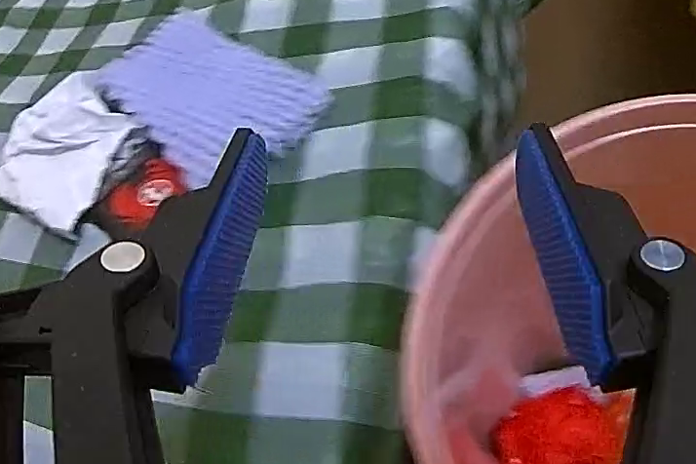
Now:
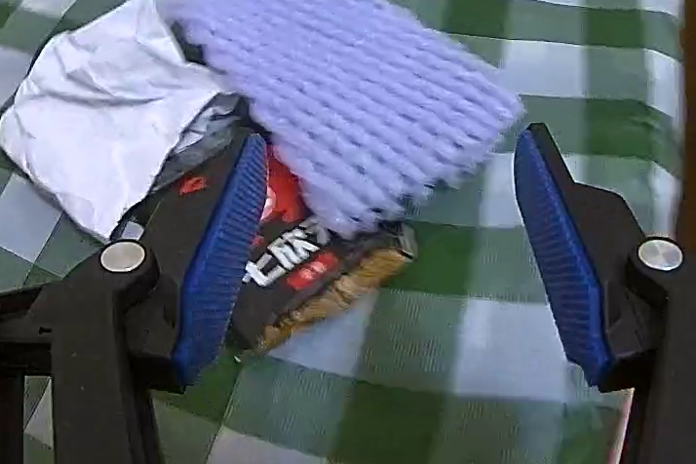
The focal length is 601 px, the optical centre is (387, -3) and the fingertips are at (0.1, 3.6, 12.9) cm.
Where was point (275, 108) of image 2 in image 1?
[163, 128]
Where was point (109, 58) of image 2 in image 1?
[57, 118]
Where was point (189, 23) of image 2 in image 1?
[108, 87]
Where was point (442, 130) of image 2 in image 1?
[269, 121]
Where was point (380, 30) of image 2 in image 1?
[233, 65]
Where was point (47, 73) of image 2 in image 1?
[19, 138]
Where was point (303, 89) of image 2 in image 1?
[181, 112]
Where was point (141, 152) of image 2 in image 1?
[86, 176]
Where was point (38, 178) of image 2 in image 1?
[24, 207]
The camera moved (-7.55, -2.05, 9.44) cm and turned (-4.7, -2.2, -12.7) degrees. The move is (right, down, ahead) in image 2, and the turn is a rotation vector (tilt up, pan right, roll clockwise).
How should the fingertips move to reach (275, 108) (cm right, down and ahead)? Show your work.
Match in image 1: (163, 128)
Lens distortion: too large to triangulate
Estimated depth ≈ 20.4 cm
Right of the camera ≈ -3.9 cm
Down from the camera ≈ 3.9 cm
Offset = (right, down, depth) − fingertips = (-3.9, 3.9, 20.4) − (0.1, 3.6, 12.9) = (-4.0, 0.3, 7.5) cm
Between the fingers? no
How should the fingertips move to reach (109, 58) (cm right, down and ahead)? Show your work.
Match in image 1: (57, 118)
Lens distortion: too large to triangulate
Estimated depth ≈ 21.1 cm
Right of the camera ≈ -10.6 cm
Down from the camera ≈ 2.3 cm
Offset = (right, down, depth) − fingertips = (-10.6, 2.3, 21.1) − (0.1, 3.6, 12.9) = (-10.7, -1.3, 8.2) cm
Between the fingers? no
